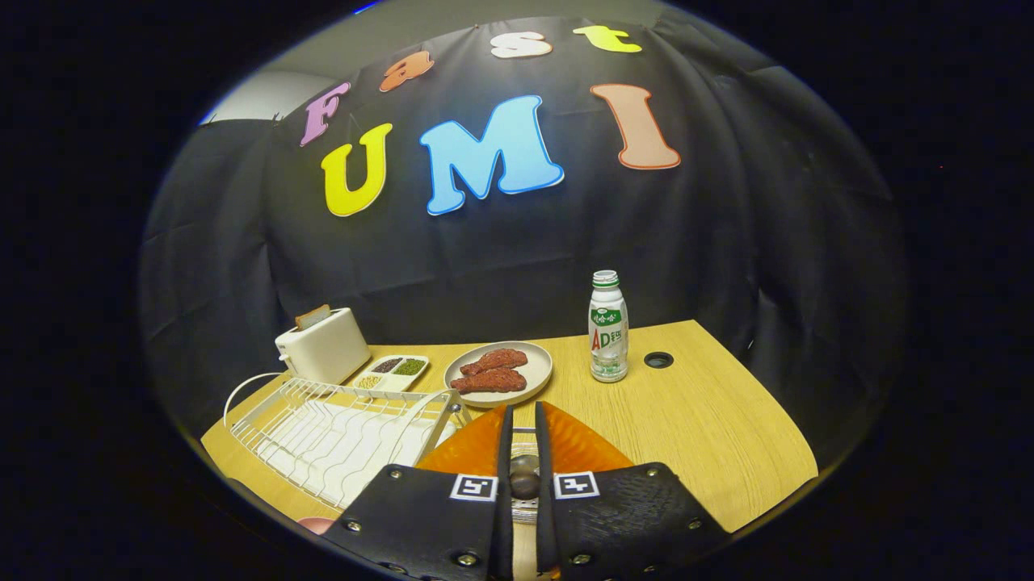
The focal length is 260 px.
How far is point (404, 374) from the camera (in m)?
0.492
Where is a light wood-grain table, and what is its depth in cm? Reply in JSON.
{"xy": [695, 428], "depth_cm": 24.8}
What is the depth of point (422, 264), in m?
0.633
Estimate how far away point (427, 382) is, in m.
0.479
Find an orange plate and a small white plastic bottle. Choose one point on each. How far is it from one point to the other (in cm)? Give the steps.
Orange plate: at (575, 446), depth ≈ 9.2 cm
Small white plastic bottle: at (607, 327), depth ≈ 36.2 cm
Gap across the image ≈ 9.9 cm
Depth gap = 36.2 - 9.2 = 27.0 cm
Total distance = sqrt(gap across the image^2 + depth gap^2) = sqrt(9.9^2 + 27.0^2) = 28.8 cm
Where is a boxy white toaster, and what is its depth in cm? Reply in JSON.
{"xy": [324, 345], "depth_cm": 45.3}
